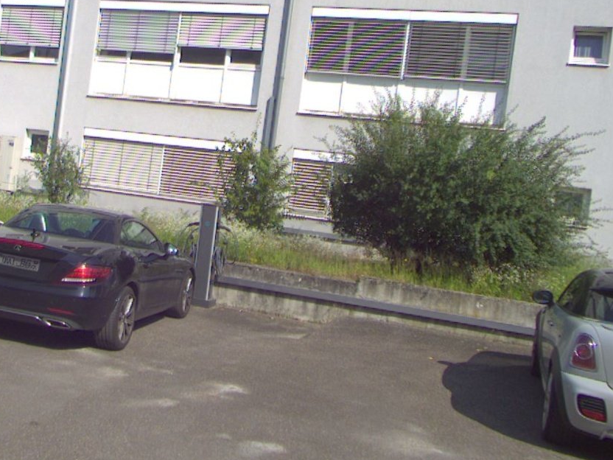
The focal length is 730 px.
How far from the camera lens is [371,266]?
11170mm

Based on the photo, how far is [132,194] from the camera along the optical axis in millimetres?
17063

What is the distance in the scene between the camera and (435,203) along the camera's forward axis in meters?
11.0

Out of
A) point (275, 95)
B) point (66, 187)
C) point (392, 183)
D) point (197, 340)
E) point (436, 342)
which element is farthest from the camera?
point (275, 95)

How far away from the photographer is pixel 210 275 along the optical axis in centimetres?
1061

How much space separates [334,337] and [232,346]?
1.59 meters

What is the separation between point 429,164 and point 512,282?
1927 mm

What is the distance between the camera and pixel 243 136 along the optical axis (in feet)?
54.5

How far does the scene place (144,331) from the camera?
8257mm

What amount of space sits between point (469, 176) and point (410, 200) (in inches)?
34.2

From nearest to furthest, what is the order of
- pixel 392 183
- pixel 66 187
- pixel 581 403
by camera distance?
pixel 581 403
pixel 392 183
pixel 66 187

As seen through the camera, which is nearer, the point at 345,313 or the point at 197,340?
the point at 197,340

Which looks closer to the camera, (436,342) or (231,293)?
(436,342)

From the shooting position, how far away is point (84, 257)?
21.3 ft

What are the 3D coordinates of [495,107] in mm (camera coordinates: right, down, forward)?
(3787, -2426, 16014)

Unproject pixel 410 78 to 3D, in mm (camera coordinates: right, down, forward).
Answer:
(2141, -3109, 16135)

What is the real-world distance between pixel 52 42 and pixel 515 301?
1266 cm

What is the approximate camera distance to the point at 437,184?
10.8 m

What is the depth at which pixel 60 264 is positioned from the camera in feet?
21.0

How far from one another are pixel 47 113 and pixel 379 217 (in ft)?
31.5

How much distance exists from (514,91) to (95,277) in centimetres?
1153

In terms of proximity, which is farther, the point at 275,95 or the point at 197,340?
the point at 275,95

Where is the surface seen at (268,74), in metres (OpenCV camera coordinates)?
(-0.87, -3.37, 16.55)
